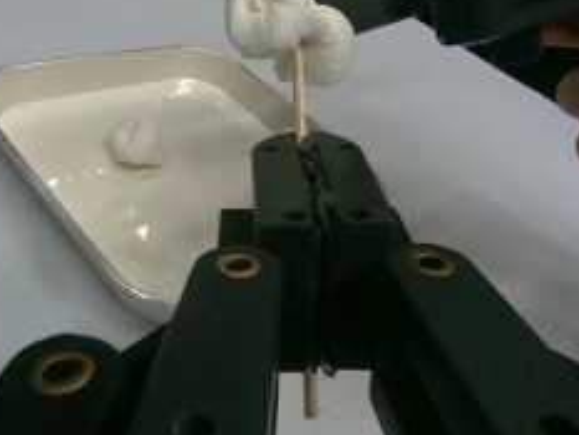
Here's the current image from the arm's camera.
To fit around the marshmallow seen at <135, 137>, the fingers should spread 2.4 cm.
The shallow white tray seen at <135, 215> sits 21.8 cm from the camera.
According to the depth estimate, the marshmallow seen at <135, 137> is 23.8 cm from the camera.
